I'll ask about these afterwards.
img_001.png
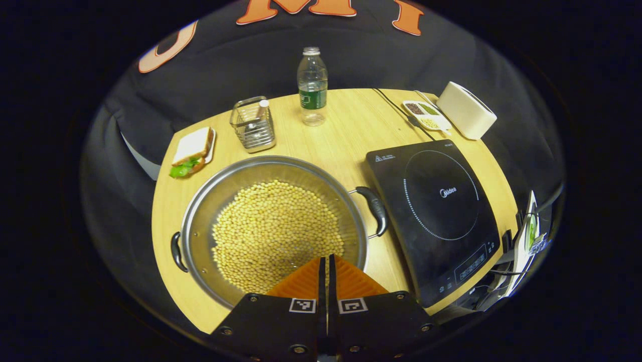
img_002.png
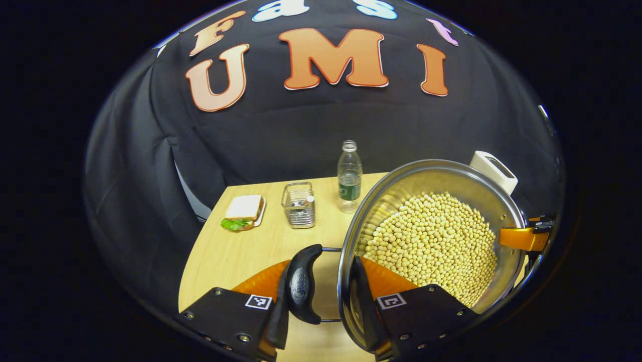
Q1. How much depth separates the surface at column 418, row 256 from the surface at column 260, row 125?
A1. about 40.5 centimetres

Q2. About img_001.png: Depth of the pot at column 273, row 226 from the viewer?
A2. about 24.8 centimetres

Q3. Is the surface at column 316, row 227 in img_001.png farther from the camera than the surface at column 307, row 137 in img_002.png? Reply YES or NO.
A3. NO

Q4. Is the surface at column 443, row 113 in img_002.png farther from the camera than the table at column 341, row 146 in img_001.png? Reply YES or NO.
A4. YES

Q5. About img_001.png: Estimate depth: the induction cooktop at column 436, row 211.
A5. about 21.2 centimetres

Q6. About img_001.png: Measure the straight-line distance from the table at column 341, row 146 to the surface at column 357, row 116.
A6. about 14.4 centimetres

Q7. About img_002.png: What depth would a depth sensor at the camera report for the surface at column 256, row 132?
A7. about 57.7 centimetres

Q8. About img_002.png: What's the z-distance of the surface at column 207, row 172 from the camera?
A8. about 61.9 centimetres

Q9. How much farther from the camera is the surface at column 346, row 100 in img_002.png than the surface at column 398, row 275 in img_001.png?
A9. 27.6 centimetres

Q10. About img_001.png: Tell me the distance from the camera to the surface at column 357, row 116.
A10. about 41.2 centimetres

